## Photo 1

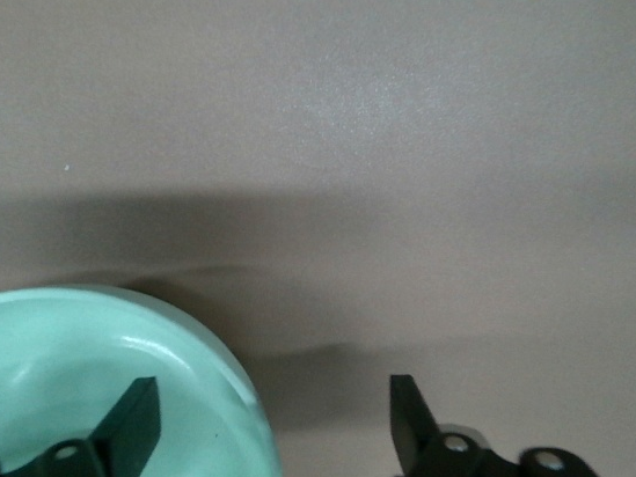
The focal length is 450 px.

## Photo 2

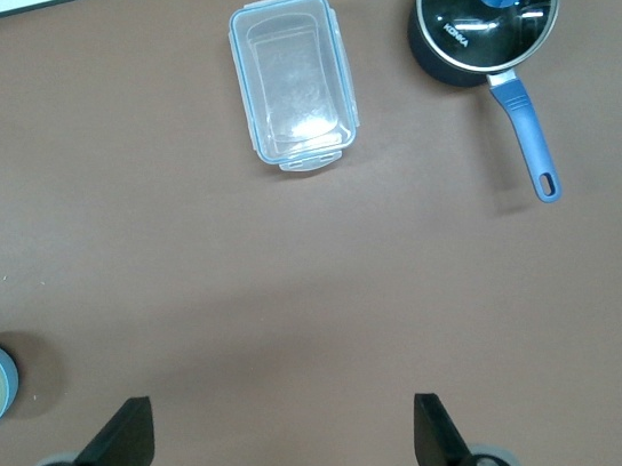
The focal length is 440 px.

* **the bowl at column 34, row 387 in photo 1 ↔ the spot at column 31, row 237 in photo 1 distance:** 2 inches
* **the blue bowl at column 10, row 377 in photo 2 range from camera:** 24 inches
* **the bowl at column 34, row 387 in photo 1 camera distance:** 7 inches
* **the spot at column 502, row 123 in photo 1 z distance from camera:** 7 inches
